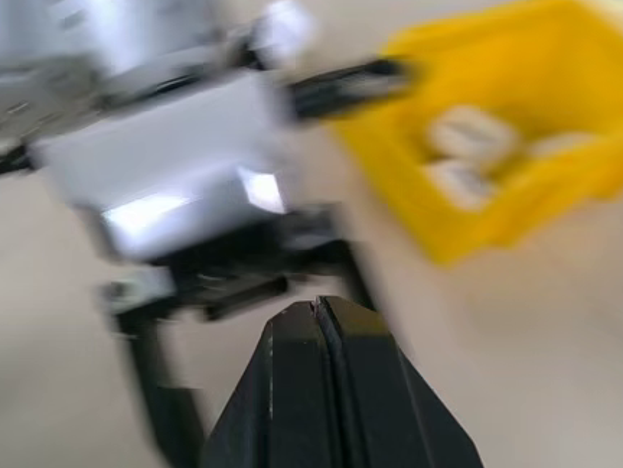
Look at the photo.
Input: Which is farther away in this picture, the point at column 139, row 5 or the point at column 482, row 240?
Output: point at column 482, row 240
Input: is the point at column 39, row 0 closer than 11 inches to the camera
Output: yes
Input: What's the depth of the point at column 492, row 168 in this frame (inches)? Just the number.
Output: 14.6
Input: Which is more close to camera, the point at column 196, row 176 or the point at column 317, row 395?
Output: point at column 317, row 395
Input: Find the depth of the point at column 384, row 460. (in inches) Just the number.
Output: 2.3
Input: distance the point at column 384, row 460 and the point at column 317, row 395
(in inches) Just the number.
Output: 0.4
